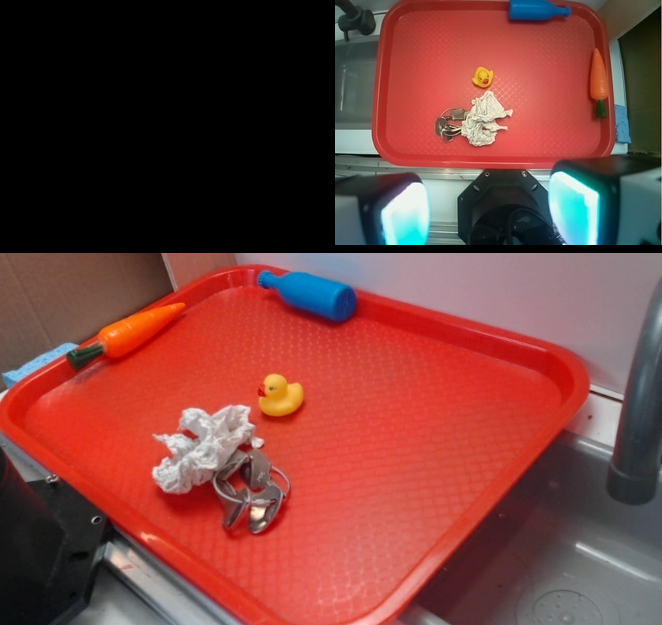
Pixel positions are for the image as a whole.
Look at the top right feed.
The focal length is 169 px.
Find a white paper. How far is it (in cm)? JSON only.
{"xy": [482, 118], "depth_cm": 24.4}
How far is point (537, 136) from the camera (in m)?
0.28
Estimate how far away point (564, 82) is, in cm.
29.0
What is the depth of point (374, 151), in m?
0.27
